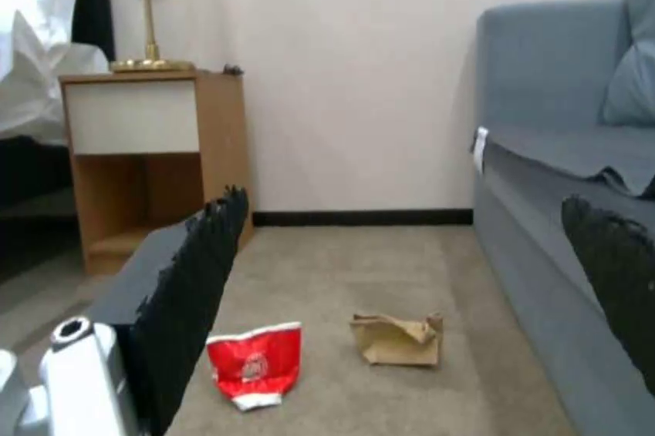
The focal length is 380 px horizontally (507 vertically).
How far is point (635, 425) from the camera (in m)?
0.399
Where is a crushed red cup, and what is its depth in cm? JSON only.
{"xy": [255, 363], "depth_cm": 66.5}
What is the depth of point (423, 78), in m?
1.363
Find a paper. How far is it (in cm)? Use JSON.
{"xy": [389, 340], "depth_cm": 74.3}
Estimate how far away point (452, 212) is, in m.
1.429
